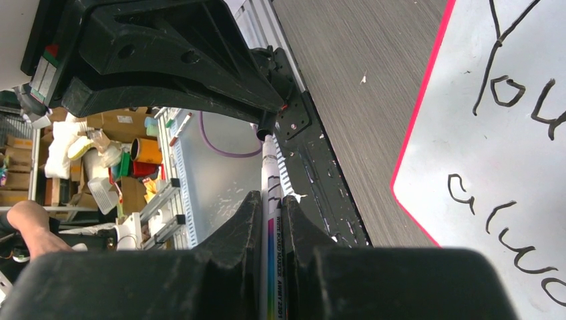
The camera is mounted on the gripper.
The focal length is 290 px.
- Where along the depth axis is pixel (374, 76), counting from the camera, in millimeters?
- Around 457 mm
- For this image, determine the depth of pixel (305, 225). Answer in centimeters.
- Around 9.7 cm
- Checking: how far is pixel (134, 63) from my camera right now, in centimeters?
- Around 12.3 cm
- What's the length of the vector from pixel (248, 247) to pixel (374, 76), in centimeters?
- Around 44.2 cm
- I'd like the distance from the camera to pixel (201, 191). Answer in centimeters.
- Around 77.5 cm
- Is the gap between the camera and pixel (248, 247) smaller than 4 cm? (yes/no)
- No
